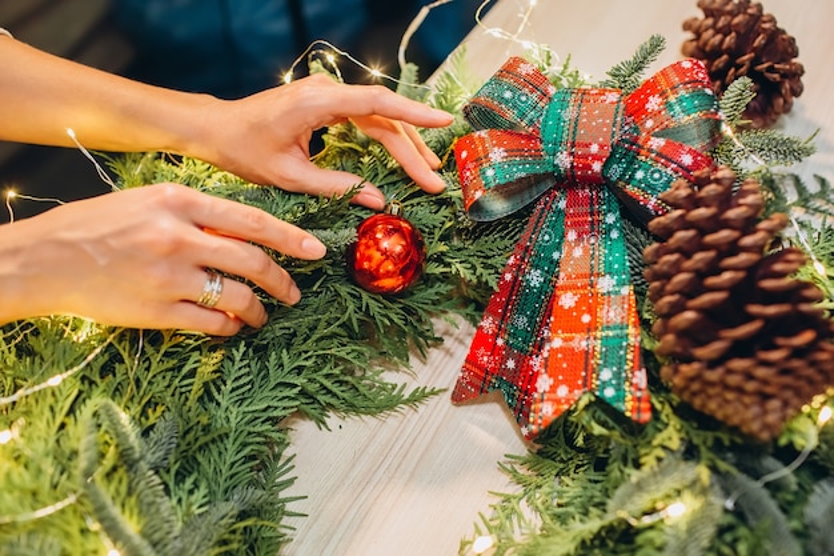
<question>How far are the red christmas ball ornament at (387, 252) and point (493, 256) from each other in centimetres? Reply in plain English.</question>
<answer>It comes to 8.3 centimeters.</answer>
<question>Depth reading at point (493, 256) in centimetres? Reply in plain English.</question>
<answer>About 70.9 centimeters.</answer>
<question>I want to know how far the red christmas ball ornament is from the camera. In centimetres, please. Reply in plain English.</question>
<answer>About 66.6 centimeters.</answer>
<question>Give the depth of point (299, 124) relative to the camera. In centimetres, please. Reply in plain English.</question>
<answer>Depth: 71.3 centimeters.</answer>
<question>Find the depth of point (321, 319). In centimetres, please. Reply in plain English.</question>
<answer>Point (321, 319) sits about 68.8 centimeters away.</answer>
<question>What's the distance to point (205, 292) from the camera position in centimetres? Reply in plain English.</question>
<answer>About 64.7 centimeters.</answer>
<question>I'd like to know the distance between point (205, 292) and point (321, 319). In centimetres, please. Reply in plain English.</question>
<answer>approx 8.1 centimeters</answer>
